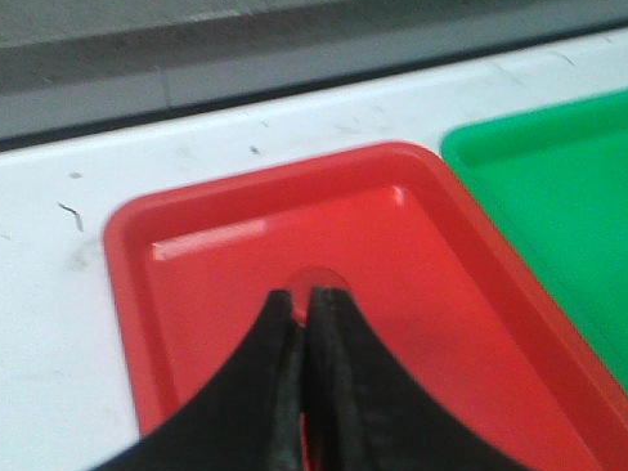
Input: what depth is the point at 305,229 at
Output: 47.8 cm.
Input: Tell me if the red tray at 207,323 is beyond 18 cm from the camera. (yes/no)
Output: Yes.
Input: How far is it from the red tray at 207,323 over to the point at 377,448?
Output: 35.9 cm.
Input: Can you tell if the point at 54,366 is more than 76 cm away from the camera? (yes/no)
Output: No.
Input: Of the point at 339,461 and the point at 469,131, which one is farther from the camera?
Output: The point at 469,131.
Input: Is the camera closer to the point at 422,68 than to the point at 377,448? (yes/no)
Output: No.
Input: I'd like the distance from the camera to the point at 34,121.
Output: 52.4 cm.
Input: How far do you reckon the point at 54,366 is from the point at 305,229?
Output: 19.3 cm.
